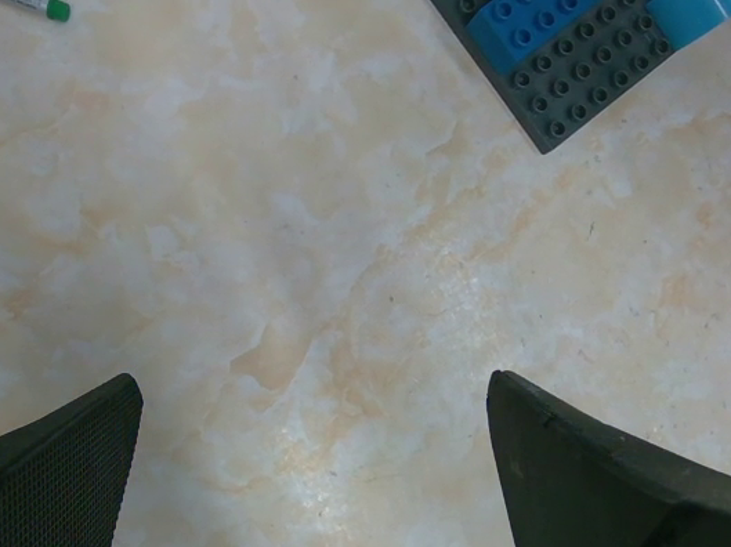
Prompt: If the green marker cap at pixel (57,8) and the blue brick at pixel (542,20) were accidentally swapped, on which side of the blue brick at pixel (542,20) would the green marker cap at pixel (57,8) then be, right or left?
Response: right

Prompt: Compared with the green marker cap at pixel (57,8), which side edge of the frame is the blue brick at pixel (542,20) farther from, left or right?
Response: left

